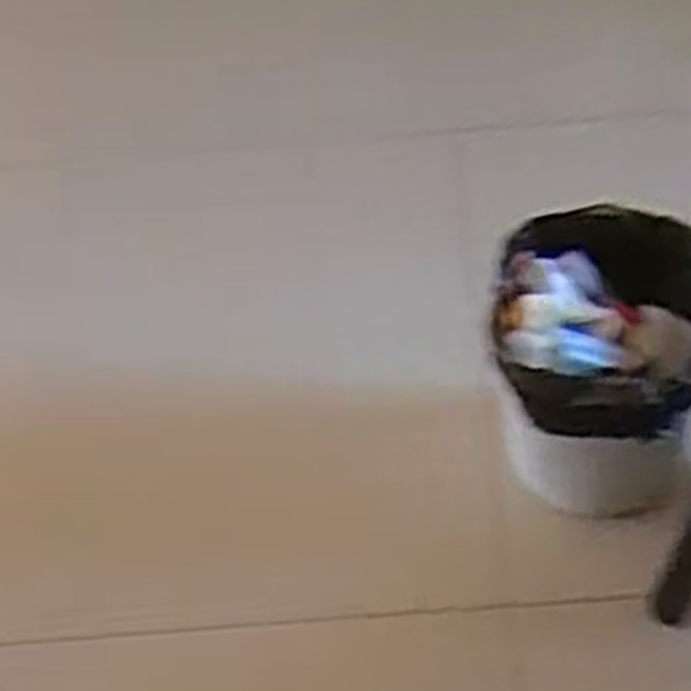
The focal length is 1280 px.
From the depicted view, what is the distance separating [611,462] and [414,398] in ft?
0.82

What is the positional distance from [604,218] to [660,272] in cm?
8.3

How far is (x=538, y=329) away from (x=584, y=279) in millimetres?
118

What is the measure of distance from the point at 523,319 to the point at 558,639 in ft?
1.13

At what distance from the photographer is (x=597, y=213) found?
4.328ft

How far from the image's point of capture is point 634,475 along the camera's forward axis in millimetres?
1433

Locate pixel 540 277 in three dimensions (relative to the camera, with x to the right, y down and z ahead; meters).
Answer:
(0.200, -0.069, 1.310)

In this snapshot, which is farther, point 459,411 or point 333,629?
point 459,411

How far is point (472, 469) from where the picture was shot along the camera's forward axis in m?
1.47

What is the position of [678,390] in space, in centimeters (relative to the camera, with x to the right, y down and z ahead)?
(31.8, 4.2, 120.3)

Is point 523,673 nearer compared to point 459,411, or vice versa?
point 523,673

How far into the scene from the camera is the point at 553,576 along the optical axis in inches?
53.63

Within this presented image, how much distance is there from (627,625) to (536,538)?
14.8cm

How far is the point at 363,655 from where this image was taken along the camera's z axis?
1.34 metres

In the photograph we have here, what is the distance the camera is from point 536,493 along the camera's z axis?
1446mm

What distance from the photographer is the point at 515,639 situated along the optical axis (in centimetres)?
133.2

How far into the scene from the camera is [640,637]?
1.30m

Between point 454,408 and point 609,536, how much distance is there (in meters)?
0.24

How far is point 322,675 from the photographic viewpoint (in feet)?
4.39

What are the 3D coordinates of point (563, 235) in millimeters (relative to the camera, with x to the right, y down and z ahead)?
(228, -115, 1334)
